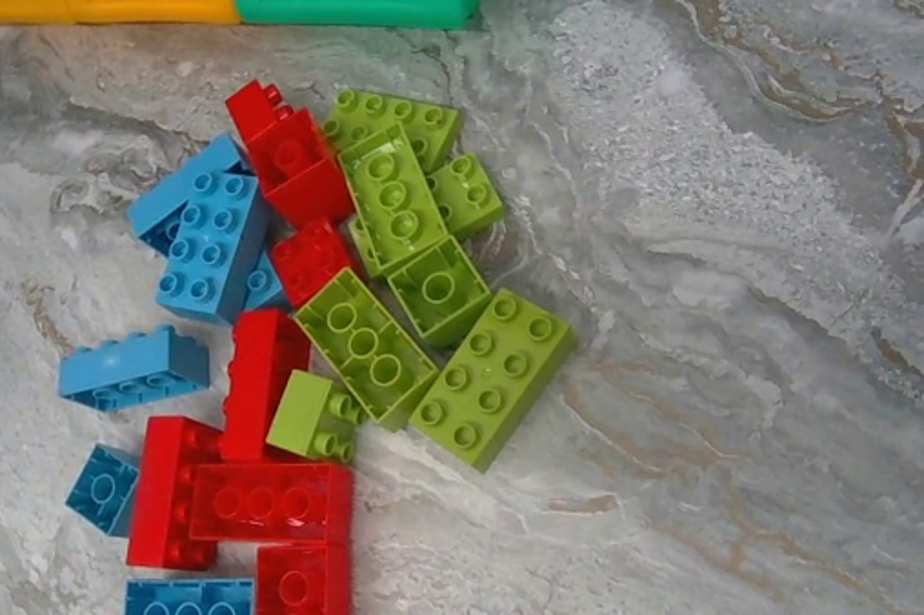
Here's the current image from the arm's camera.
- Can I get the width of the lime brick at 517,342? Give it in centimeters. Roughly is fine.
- 3 centimeters
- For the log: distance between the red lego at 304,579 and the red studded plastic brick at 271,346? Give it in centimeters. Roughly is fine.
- 9 centimeters
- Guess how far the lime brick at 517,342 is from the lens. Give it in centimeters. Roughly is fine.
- 27 centimeters
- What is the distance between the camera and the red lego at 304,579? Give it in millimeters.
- 277 millimeters
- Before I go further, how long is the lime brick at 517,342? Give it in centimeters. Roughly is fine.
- 6 centimeters
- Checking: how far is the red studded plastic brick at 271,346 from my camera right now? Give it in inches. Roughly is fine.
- 12 inches
